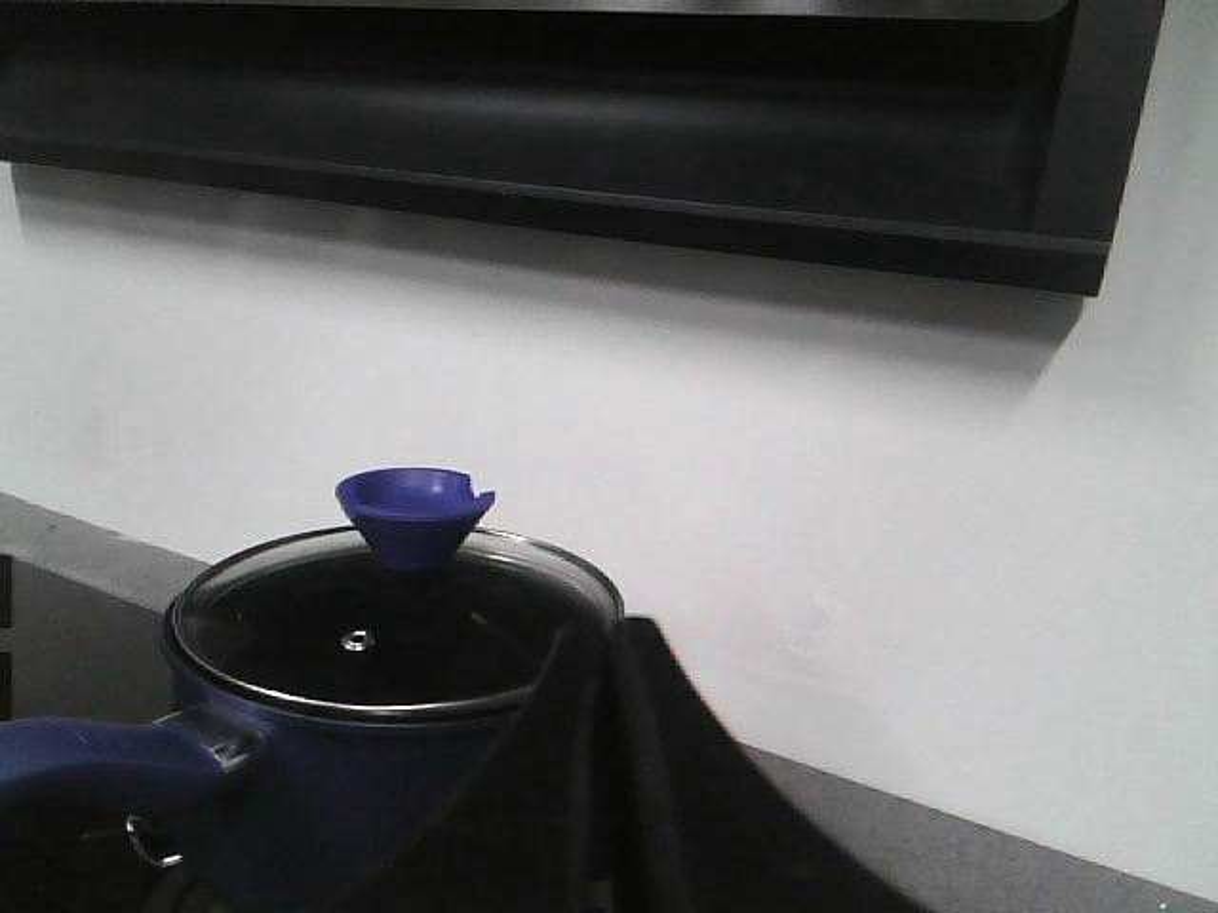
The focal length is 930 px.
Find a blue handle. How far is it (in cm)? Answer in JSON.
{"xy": [158, 769], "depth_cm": 26.7}
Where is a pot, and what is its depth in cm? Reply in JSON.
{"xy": [349, 685], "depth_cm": 30.5}
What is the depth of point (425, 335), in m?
0.669
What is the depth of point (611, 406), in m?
0.617
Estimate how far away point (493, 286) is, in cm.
64.1
